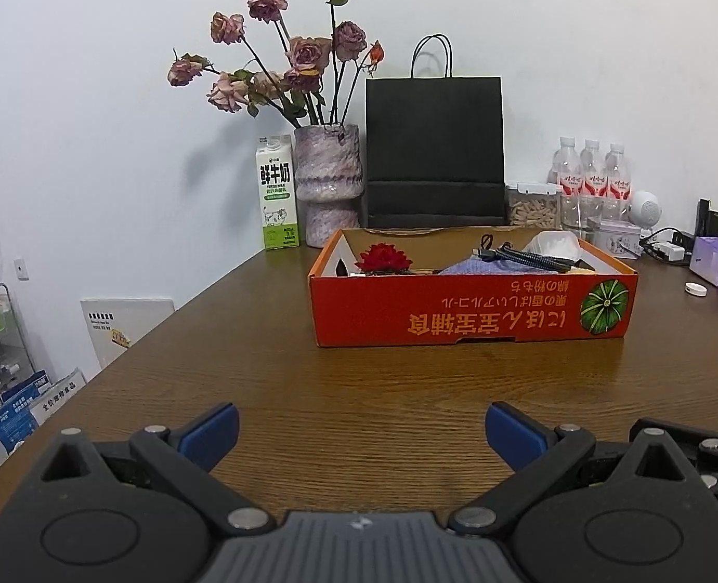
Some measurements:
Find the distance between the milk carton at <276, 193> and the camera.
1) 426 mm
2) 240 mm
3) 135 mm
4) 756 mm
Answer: 4) 756 mm
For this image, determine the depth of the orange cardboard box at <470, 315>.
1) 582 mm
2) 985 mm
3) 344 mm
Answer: 3) 344 mm
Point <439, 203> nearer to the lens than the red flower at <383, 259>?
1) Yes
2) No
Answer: 2) No
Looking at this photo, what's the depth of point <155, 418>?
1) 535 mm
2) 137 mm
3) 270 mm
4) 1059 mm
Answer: 3) 270 mm
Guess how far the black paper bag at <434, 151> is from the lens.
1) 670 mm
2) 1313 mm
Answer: 1) 670 mm
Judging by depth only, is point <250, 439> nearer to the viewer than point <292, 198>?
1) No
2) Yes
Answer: 2) Yes
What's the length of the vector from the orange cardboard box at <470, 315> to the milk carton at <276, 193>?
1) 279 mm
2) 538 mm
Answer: 2) 538 mm
